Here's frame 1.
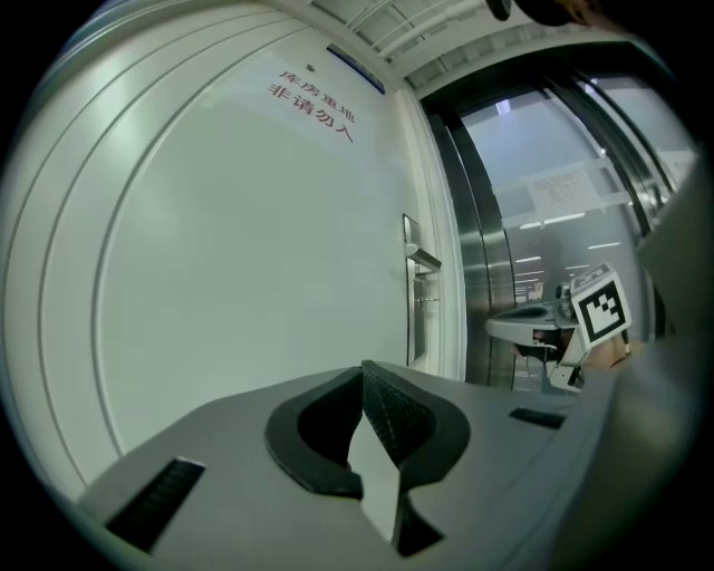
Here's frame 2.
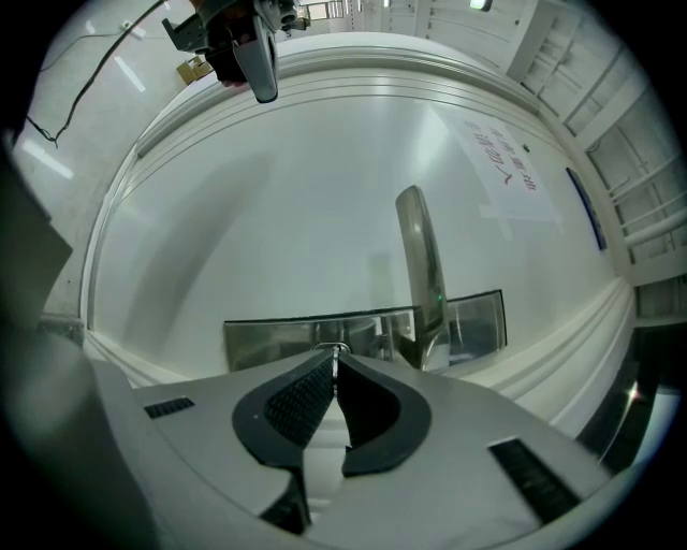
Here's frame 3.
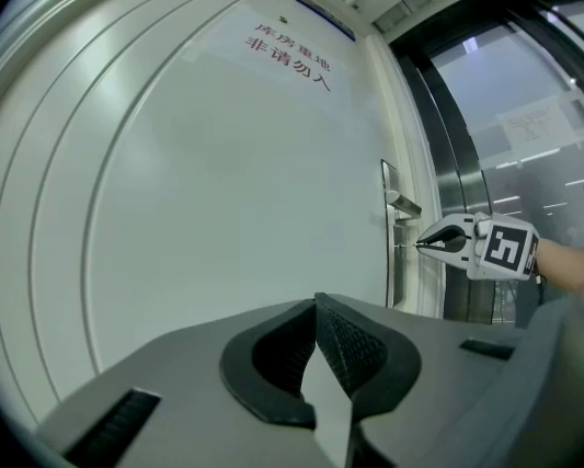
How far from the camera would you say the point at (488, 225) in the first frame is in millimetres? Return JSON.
{"estimate_mm": 646}
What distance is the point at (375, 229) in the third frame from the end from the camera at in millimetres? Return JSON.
{"estimate_mm": 294}
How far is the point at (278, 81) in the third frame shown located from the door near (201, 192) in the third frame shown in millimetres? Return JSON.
{"estimate_mm": 217}
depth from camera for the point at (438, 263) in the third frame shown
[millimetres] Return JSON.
{"estimate_mm": 330}
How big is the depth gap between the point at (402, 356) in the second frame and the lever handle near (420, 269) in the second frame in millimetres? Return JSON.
{"estimate_mm": 36}
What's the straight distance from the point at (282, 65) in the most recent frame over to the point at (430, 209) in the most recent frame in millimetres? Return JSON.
{"estimate_mm": 471}
